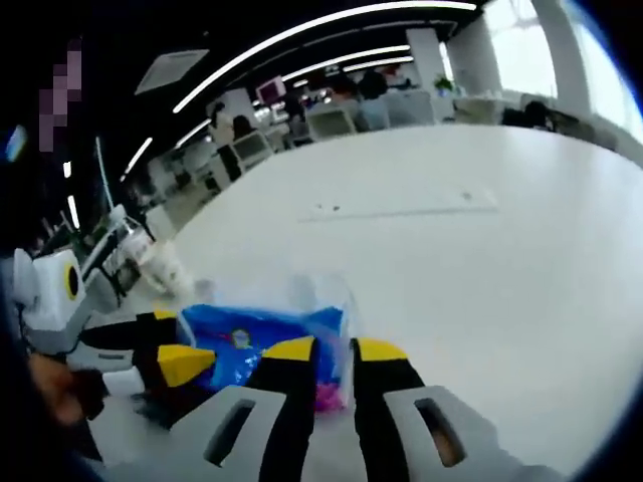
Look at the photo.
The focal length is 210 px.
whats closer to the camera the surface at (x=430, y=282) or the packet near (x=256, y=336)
packet near (x=256, y=336)
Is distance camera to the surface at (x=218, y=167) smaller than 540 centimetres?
yes
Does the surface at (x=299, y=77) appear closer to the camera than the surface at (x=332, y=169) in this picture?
no
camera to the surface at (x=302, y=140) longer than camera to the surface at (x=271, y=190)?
yes
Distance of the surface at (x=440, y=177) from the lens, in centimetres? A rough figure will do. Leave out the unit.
32
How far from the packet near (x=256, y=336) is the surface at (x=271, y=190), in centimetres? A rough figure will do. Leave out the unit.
43
